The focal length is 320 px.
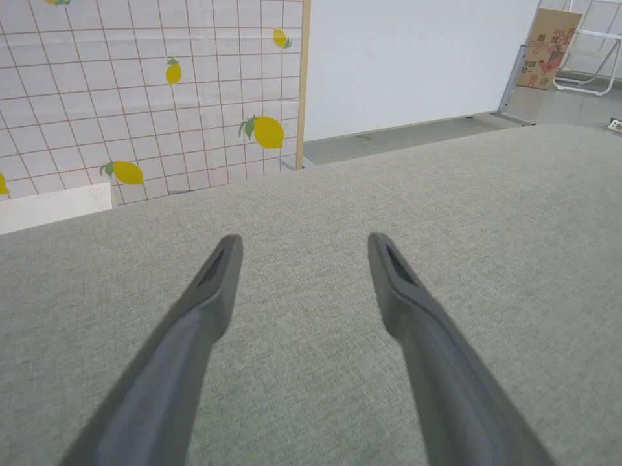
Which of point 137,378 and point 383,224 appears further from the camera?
point 383,224

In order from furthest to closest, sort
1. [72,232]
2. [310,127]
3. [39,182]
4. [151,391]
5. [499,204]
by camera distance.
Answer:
[310,127], [39,182], [499,204], [72,232], [151,391]

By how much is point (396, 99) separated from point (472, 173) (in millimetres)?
970

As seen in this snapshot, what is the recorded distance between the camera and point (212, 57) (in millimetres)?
622

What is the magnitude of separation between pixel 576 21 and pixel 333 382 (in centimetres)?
272.0

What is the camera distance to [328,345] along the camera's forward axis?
0.146m

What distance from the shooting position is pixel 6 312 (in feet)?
0.485

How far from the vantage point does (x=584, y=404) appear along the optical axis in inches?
5.25

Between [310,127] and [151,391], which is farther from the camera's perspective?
[310,127]

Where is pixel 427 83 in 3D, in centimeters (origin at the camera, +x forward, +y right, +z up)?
(119.3, 43.9, 56.9)

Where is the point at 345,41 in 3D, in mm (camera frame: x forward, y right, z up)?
(932, 102, 578)

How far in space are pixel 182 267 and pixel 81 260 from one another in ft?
0.214

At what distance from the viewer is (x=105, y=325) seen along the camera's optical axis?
0.146 meters

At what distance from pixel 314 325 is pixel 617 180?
1.181 feet

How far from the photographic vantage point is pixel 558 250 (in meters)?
0.216

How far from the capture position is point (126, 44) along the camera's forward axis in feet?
1.761

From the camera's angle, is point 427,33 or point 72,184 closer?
point 72,184

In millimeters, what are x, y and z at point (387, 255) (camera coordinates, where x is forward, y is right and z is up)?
(102, 24, -7)

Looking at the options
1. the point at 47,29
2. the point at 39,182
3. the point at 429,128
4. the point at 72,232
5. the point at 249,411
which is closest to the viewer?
the point at 249,411

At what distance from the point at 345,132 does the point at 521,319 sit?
104.6cm

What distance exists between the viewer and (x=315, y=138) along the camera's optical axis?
3.548 feet

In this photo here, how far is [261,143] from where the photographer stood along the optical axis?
79.0cm

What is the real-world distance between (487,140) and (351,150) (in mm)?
828
